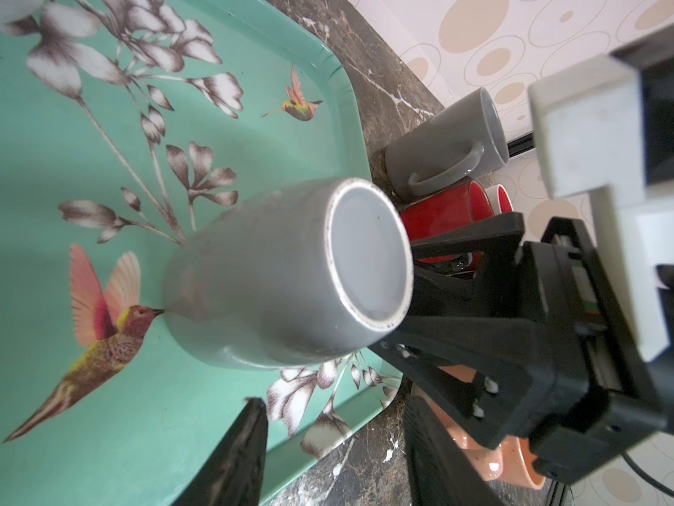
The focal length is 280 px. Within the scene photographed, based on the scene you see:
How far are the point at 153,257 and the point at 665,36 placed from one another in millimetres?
195

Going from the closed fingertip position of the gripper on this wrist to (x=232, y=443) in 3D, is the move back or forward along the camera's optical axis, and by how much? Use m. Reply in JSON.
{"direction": "back", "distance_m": 0.022}

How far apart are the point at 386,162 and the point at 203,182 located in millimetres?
233

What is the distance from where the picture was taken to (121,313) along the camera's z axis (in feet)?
0.418

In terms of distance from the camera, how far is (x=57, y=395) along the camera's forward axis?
0.108 m

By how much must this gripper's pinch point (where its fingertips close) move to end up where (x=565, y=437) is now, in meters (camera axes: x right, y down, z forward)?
(0.082, 0.009, 0.005)

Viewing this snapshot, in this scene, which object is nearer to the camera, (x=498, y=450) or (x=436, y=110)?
(x=498, y=450)

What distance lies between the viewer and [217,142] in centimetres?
18.1

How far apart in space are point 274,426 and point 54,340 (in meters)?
0.115

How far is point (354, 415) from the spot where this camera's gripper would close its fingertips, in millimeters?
128

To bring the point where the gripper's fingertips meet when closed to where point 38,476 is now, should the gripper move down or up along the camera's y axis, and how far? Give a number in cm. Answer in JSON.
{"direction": "down", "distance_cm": 2.4}

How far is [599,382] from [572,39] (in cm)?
66.7

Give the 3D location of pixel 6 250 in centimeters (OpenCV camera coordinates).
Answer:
(-12.6, -0.1, 10.6)

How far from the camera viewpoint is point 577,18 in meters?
0.475

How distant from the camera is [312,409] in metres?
0.192

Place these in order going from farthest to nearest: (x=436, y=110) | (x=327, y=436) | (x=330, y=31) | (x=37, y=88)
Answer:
(x=436, y=110) → (x=330, y=31) → (x=327, y=436) → (x=37, y=88)

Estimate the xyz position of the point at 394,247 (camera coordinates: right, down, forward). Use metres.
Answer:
(0.023, -0.002, 0.113)

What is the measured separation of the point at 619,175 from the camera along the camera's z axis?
78 millimetres

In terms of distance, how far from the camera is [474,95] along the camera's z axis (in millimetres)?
281

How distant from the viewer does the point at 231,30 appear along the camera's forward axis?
209 millimetres

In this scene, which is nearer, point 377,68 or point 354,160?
point 354,160

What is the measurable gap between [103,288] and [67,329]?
19 mm

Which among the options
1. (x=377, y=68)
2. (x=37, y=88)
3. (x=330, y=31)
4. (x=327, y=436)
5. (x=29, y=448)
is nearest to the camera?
(x=29, y=448)

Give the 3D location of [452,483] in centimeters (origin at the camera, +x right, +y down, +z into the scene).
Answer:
(2.4, 4.6, 6.0)

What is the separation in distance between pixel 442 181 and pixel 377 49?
245 millimetres

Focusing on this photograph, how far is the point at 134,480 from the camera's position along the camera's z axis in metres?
0.119

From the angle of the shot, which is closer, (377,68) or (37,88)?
(37,88)
